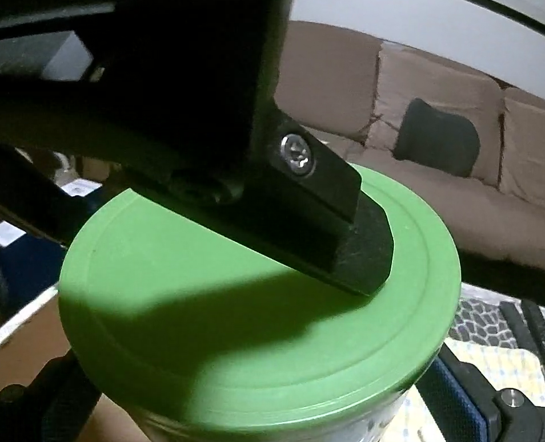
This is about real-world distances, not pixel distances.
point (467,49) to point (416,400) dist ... 172.9 centimetres.
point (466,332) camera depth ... 50.9 centimetres.
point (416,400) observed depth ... 38.0 centimetres.
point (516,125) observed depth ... 129.9 centimetres.
